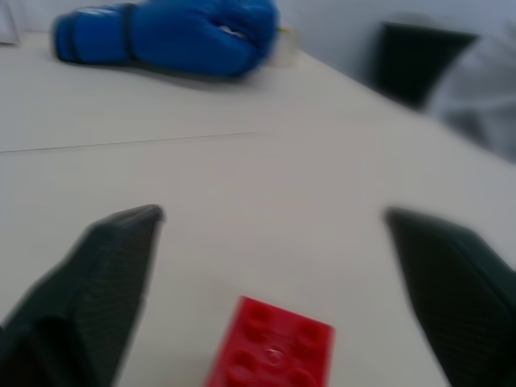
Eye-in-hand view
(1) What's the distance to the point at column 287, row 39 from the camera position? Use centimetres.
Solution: ~51.3 cm
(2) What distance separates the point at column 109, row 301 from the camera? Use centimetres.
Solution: ~6.5 cm
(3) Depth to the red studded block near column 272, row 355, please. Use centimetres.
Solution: ~10.3 cm
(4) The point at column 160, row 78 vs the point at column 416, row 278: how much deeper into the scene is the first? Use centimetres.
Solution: ~35.0 cm
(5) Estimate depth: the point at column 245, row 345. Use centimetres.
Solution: ~10.5 cm
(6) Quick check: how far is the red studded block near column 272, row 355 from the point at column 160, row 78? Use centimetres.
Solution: ~41.2 cm
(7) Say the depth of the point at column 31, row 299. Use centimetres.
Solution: ~5.6 cm
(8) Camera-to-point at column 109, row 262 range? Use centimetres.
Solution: ~6.5 cm
